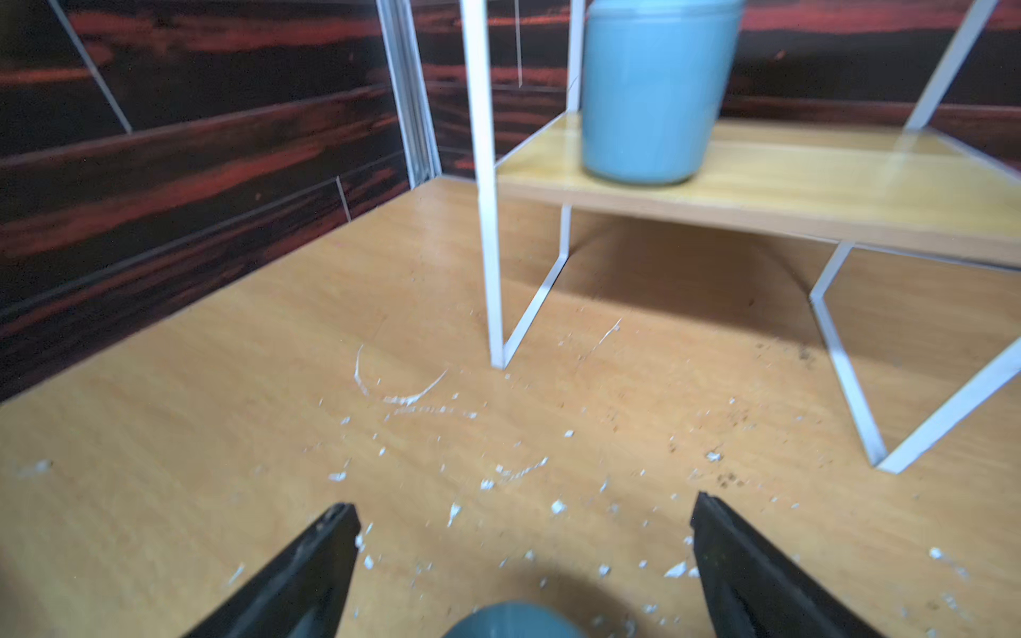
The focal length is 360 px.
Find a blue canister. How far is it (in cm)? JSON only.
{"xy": [657, 45], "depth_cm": 16.5}
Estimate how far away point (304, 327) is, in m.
0.380
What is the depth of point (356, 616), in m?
0.194
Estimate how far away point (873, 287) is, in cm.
40.1
